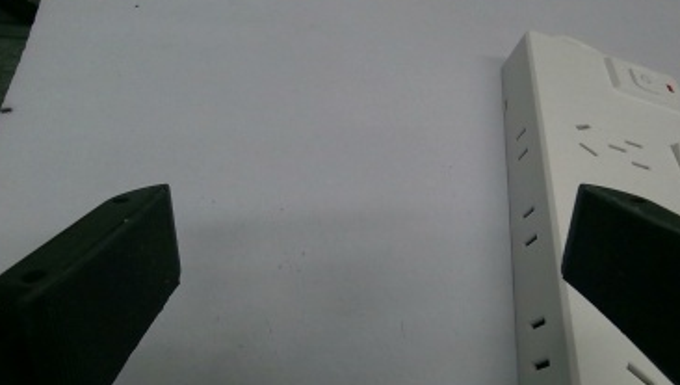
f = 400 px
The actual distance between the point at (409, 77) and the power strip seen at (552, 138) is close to 7.7 centimeters.
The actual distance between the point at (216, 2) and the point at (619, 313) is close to 21.5 centimeters.
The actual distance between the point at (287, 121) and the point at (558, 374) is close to 13.1 centimeters.
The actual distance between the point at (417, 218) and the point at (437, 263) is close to 1.9 centimeters.
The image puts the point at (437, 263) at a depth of 14.6 centimeters.
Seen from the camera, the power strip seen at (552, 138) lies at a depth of 16.2 centimeters.
